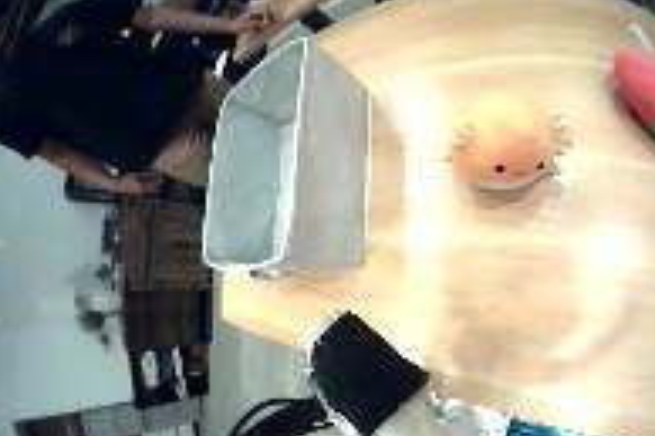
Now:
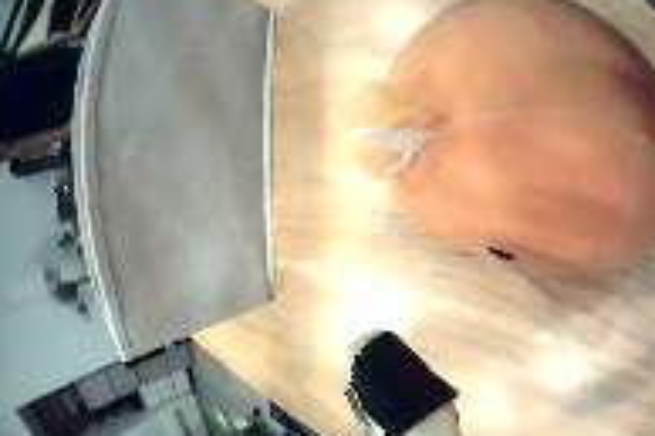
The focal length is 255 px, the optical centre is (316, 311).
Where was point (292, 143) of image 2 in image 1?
[381, 165]
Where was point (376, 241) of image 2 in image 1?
[435, 208]
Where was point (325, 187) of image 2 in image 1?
[403, 185]
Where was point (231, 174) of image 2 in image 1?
[349, 174]
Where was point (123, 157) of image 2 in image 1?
[308, 140]
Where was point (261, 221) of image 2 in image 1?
[359, 207]
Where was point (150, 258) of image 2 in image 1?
[310, 197]
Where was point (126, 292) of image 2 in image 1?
[295, 209]
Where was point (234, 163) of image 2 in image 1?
[350, 169]
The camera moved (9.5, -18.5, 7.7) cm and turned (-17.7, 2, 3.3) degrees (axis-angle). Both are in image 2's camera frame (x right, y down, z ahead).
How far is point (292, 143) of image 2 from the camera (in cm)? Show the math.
Same point in image 1: (381, 165)
Lens distortion: too large to triangulate
Depth ~ 19.7 cm
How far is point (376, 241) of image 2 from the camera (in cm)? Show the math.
Same point in image 1: (435, 208)
Lens distortion: too large to triangulate
Depth ~ 18.2 cm
